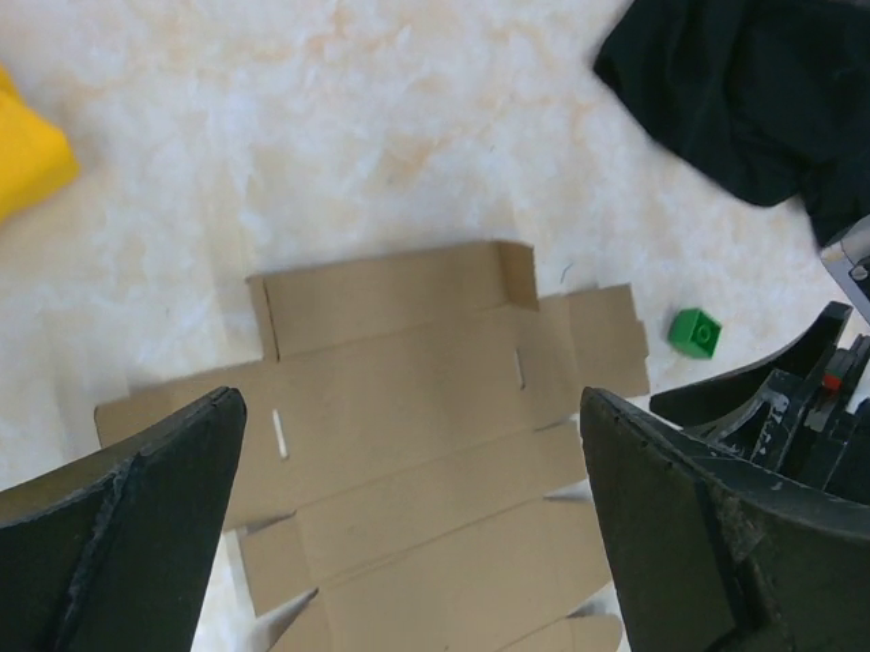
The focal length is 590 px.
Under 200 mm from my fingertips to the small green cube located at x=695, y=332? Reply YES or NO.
NO.
